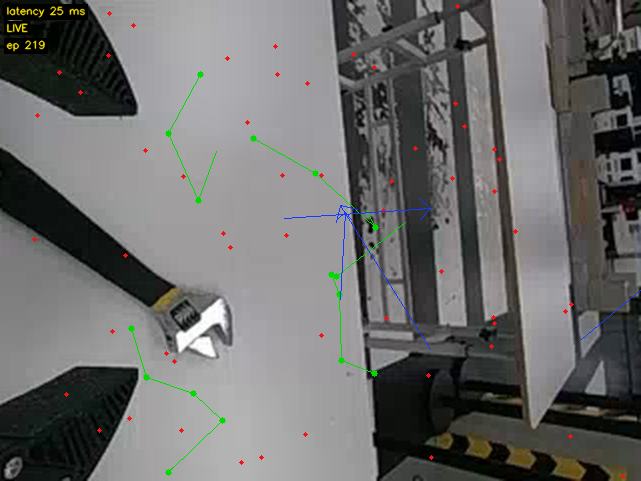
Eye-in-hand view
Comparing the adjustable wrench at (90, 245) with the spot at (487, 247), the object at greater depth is the spot at (487, 247).
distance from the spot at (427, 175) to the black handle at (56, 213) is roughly 7.8 ft
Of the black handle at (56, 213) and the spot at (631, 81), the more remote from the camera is the spot at (631, 81).
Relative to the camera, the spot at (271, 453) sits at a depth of 1.2 ft.
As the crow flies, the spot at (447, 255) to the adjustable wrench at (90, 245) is 8.2 ft.
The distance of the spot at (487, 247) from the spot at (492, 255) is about 0.3 ft.
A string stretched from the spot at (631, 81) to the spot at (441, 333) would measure 28.6 ft.
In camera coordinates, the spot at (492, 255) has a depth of 10.6 ft.
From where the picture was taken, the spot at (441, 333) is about 5.0 ft away.
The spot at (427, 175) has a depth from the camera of 8.1 ft.
